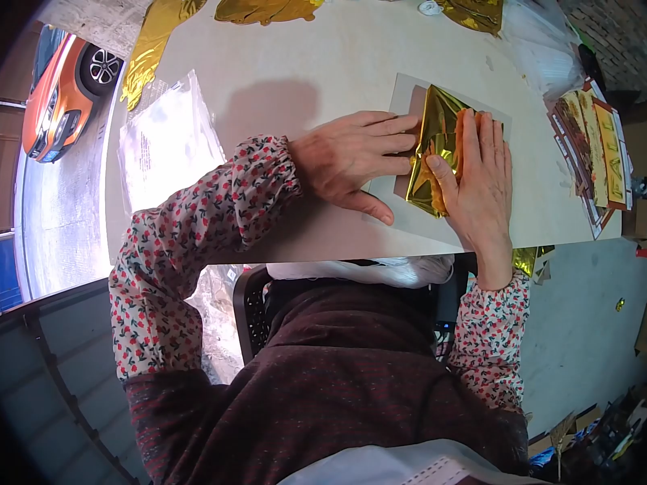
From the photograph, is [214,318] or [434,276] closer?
[434,276]

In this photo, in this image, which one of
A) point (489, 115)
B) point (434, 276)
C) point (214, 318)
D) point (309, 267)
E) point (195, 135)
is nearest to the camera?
point (489, 115)

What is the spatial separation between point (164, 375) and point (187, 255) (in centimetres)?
11.7

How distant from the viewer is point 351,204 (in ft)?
0.840

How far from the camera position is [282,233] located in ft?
0.962

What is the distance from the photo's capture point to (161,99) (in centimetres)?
29.5

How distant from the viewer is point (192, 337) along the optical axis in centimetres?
20.4

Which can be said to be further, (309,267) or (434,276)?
(309,267)

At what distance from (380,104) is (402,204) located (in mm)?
123

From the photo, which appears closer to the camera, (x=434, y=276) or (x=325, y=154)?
(x=325, y=154)

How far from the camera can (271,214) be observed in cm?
24.3

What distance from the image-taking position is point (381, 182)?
10.63 inches

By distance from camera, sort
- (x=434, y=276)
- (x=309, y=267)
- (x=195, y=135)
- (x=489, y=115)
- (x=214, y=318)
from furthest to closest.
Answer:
(x=214, y=318) > (x=309, y=267) > (x=434, y=276) > (x=195, y=135) > (x=489, y=115)

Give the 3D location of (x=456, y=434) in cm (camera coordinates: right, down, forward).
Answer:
(12.2, 18.8, 16.0)

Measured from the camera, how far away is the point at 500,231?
0.706 feet

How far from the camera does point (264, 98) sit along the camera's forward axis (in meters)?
0.274

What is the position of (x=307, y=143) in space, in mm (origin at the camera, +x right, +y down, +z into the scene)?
(-18, -100, 238)

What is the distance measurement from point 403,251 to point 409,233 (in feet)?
0.072

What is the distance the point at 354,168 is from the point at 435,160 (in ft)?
0.282

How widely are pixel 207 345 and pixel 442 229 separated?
1500 mm

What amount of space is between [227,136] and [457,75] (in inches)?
12.39

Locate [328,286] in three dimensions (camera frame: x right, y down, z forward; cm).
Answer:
(0.9, 8.5, 47.9)

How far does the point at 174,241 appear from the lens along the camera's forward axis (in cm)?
20.2
